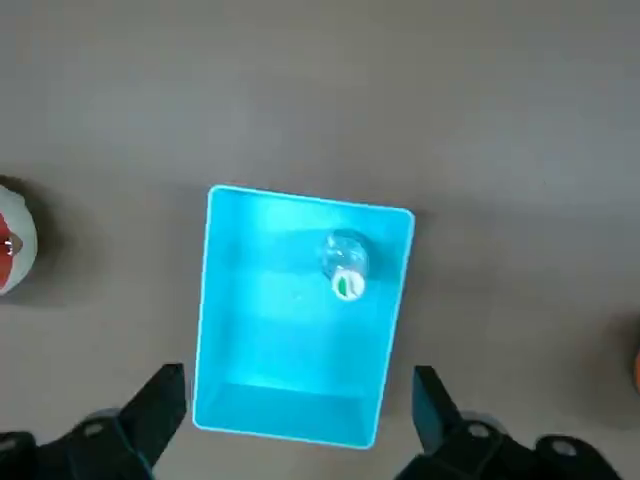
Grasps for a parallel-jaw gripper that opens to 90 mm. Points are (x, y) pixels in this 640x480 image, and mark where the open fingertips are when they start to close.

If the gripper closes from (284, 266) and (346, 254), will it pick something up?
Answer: No

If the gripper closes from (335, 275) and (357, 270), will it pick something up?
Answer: No

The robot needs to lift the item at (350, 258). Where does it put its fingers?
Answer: [[321, 278], [371, 268]]

